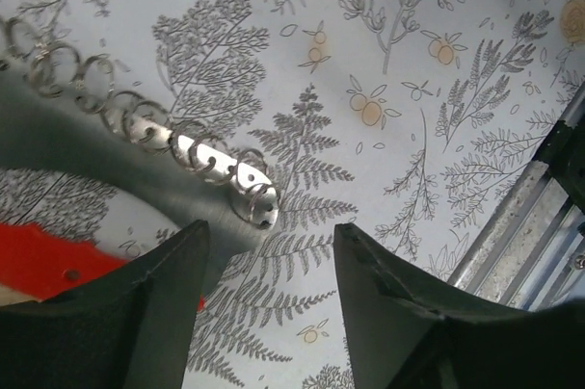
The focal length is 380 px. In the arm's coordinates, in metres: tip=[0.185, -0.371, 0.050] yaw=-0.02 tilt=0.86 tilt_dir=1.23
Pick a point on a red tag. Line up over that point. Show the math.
Red tag: at (26, 256)
Where the gripper would land: (245, 216)
Offset right in the image ~ -0.094 m
Offset up in the image ~ -0.011 m
Image right, in the arm's axes = (cos(yaw), sin(yaw)) = (cos(-0.02), sin(-0.02)) = (1.000, -0.020)
Image up, in the arm's axes = (-sin(yaw), cos(yaw)) = (0.020, 1.000)
Move = offset right * image right + offset up * image up = -0.094 * (1.000, -0.020) + (-0.011) * (0.020, 1.000) = (-0.094, -0.009) m
New position = tip + move = (0.185, -0.371) + (-0.094, -0.009) = (0.091, -0.380) m
Length of the move = sqrt((-0.094)**2 + (-0.009)**2) = 0.094 m
Lined up before moving (within 0.02 m)? 0.094 >= 0.02, so no
